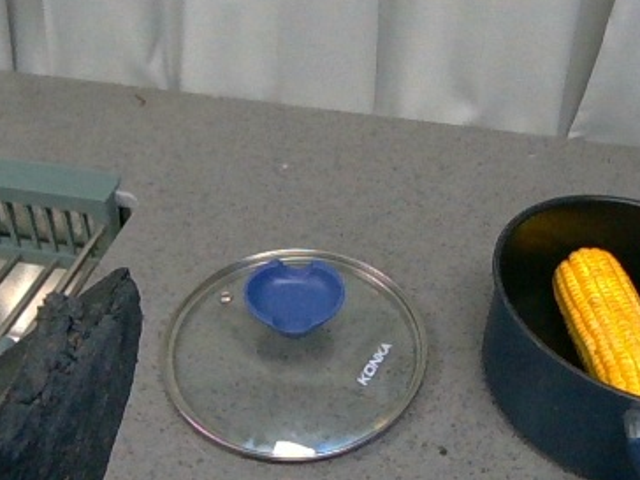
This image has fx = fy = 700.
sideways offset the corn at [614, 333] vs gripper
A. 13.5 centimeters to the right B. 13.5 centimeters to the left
A
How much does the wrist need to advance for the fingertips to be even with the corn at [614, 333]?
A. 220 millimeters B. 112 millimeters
A
